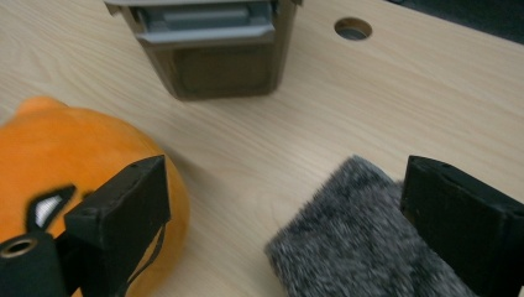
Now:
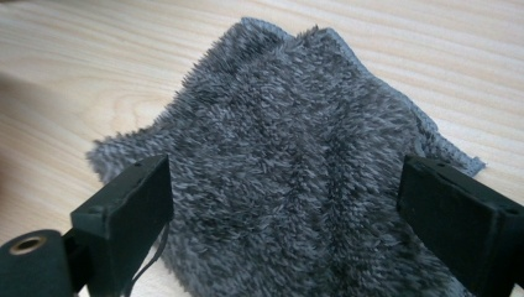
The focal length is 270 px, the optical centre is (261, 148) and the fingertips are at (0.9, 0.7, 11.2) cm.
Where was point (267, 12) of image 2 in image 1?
[369, 149]
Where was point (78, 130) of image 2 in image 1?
[233, 211]
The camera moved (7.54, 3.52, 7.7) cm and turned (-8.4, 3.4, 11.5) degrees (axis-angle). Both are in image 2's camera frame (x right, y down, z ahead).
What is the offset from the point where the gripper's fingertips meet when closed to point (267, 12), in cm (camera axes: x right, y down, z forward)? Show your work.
In image 1: (369, 149)
Lens distortion: small
Corrected for the turn = (369, 149) rotated by (8.4, -3.4, -11.5) degrees = (347, 90)
Shift in x = 347 - 267 = 80 px
Pixels from centre = 347 - 261 = 86 px
Depth = (focal length * move right - pixels from centre * move ahead) / shift = (270 * 7.54 - 86 * 7.7) / 80 = (2035.8 - 662.2) / 80 = 1373.6 / 80 = 17.2 cm
Right of the camera = (x - centre x) * depth / focal length = (267 - 261) * 17.2 / 270 = 0.4 cm
Down from the camera = (y - centre y) * depth / focal length = (12 - 148) * 17.2 / 270 = -8.7 cm
Offset = (right, down, depth) - fingertips = (0.4, -8.7, 17.2) - (0.9, 0.7, 11.2) = (-0.5, -9.4, 6.0) cm
Between the fingers? no
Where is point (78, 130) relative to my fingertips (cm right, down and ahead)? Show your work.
In image 1: (233, 211)
Lens distortion: small
Corrected for the turn = (233, 211) rotated by (8.4, -3.4, -11.5) degrees = (227, 177)
Shift in x = 227 - 78 = 149 px
Pixels from centre = 227 - 261 = -34 px
Depth = (focal length * move right - pixels from centre * move ahead) / shift = (270 * 7.54 - (-34) * 7.7) / 149 = (2035.8 - (-261.8)) / 149 = 2297.6 / 149 = 15.4 cm
Right of the camera ≈ -10.6 cm
Down from the camera ≈ -1.0 cm
Offset = (right, down, depth) - fingertips = (-10.6, -1.0, 15.4) - (0.9, 0.7, 11.2) = (-11.5, -1.7, 4.2) cm
Between the fingers? no
